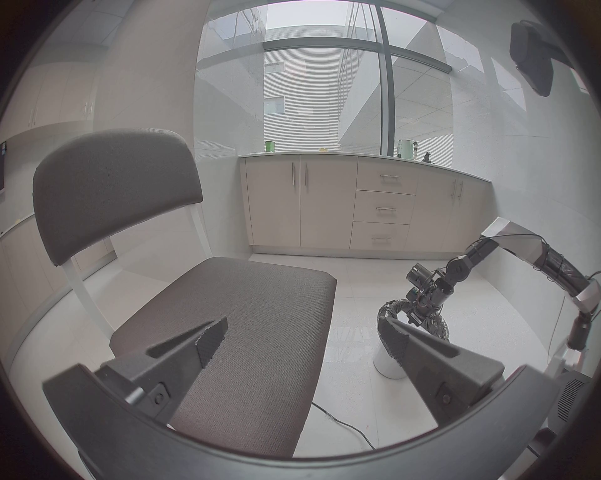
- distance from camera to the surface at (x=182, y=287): 31 cm
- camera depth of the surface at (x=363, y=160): 93 cm
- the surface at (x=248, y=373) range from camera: 16 cm
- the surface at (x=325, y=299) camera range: 30 cm
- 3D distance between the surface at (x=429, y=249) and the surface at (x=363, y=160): 91 cm
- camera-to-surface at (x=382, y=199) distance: 102 cm
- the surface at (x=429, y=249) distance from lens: 112 cm
